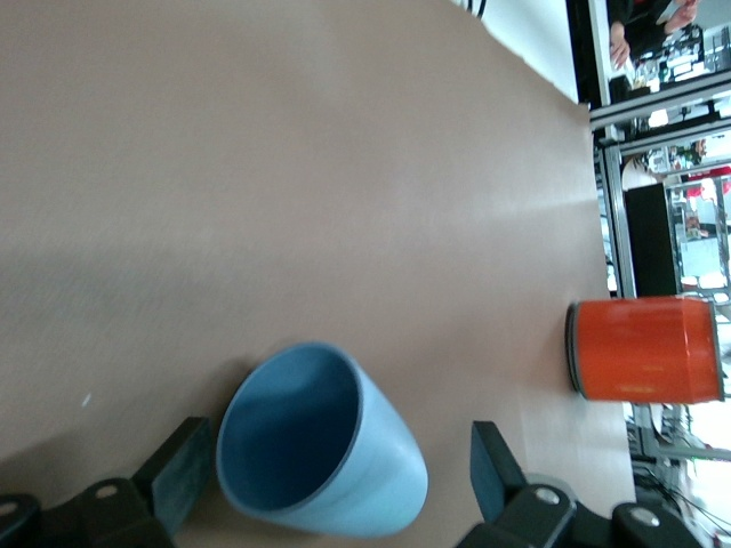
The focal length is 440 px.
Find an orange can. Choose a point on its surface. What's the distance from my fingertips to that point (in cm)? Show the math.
Where the fingertips would meet: pixel (341, 446), depth ≈ 16.4 cm
Orange can: pixel (645, 348), depth ≈ 67.2 cm
Forward = object depth − fingertip depth = 67.2 − 16.4 = 50.8 cm
Right of the fingertips ≈ 43.4 cm
Down from the fingertips ≈ 4.5 cm
Straight-line distance = √(forward² + right² + down²) = √(50.8² + 43.4² + 4.5²) = 67.0 cm
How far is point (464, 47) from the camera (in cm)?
50.6
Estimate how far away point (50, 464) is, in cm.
15.6
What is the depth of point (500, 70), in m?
0.60
